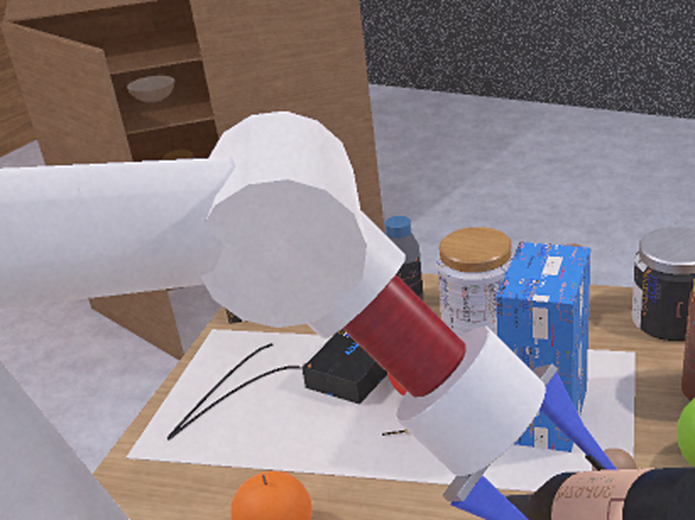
Question: How far apart are the jar @ [668, 279] and the spot at pixel [220, 498] in real space, point to point? Round it.
Answer: 0.50 metres

Question: Give me the range from the camera to the jar @ [668, 279]. Round it.
Answer: 0.95 metres

Question: Please tell me whether the spot at pixel [146, 407] or the spot at pixel [298, 488] is farther from the camera.
Answer: the spot at pixel [146, 407]

Question: am i right that the spot at pixel [220, 498] is further from camera than the spot at pixel [629, 230]
Answer: no

